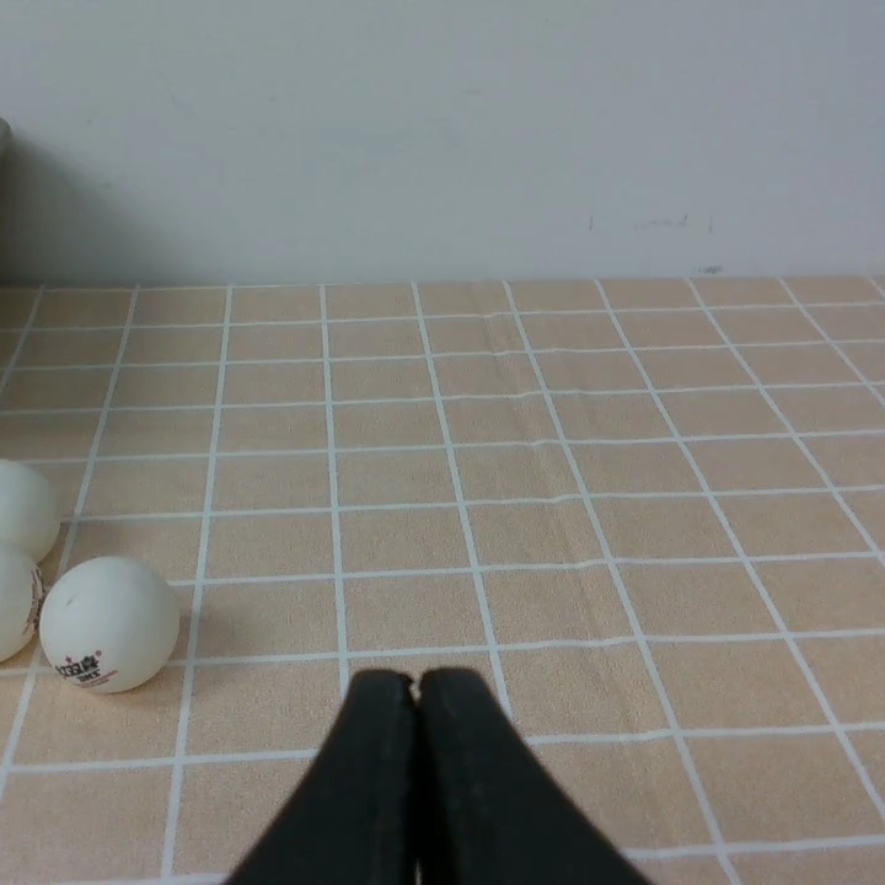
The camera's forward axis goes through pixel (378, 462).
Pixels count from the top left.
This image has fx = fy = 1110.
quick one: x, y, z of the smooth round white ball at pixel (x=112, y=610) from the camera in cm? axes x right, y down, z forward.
(-7.6, 4.2, 31.8)

